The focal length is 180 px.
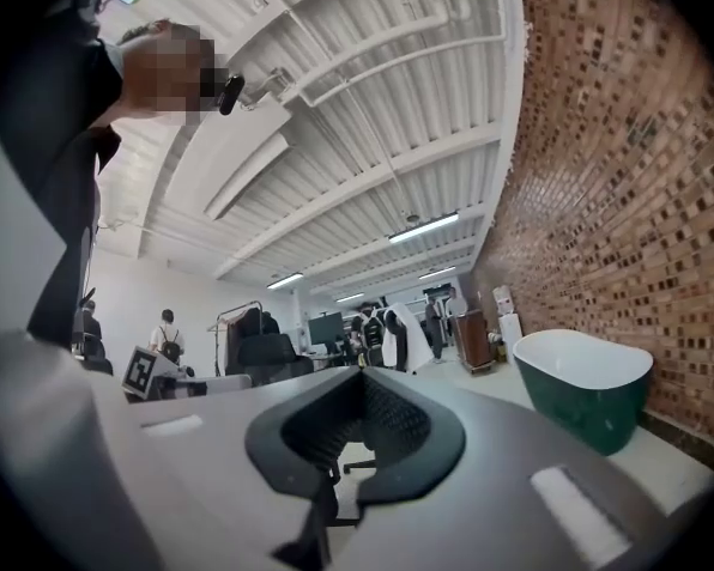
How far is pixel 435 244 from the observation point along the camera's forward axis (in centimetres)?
414.2

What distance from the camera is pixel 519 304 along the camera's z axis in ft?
7.281

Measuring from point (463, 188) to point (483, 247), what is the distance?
5.322ft

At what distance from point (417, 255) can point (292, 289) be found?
3699mm

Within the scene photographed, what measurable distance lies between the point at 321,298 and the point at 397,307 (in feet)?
14.840

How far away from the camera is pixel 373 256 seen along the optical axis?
4.306 metres

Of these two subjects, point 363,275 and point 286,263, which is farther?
point 363,275

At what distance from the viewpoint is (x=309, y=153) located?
63.43 inches

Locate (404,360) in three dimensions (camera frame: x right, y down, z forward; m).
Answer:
(0.249, 0.402, 0.904)

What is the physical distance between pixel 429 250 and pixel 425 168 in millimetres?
2612

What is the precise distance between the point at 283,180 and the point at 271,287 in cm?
287.2

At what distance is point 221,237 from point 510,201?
430.4cm

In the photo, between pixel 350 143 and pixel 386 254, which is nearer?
pixel 350 143

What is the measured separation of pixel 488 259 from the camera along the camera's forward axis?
326.9 centimetres

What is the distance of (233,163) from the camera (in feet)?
3.975

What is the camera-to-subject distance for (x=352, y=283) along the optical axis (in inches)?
199.34

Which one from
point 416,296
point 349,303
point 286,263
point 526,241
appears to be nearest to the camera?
point 526,241

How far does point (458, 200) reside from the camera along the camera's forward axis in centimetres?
263.3

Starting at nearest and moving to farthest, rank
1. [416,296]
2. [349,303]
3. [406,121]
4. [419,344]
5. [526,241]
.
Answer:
1. [419,344]
2. [406,121]
3. [526,241]
4. [416,296]
5. [349,303]

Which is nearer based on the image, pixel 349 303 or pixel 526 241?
pixel 526 241

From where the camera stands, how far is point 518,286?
2142 millimetres

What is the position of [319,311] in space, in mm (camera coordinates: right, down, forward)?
(-1080, 757, 5107)

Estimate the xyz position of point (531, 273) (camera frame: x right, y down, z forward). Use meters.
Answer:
(2.128, -0.130, 1.676)
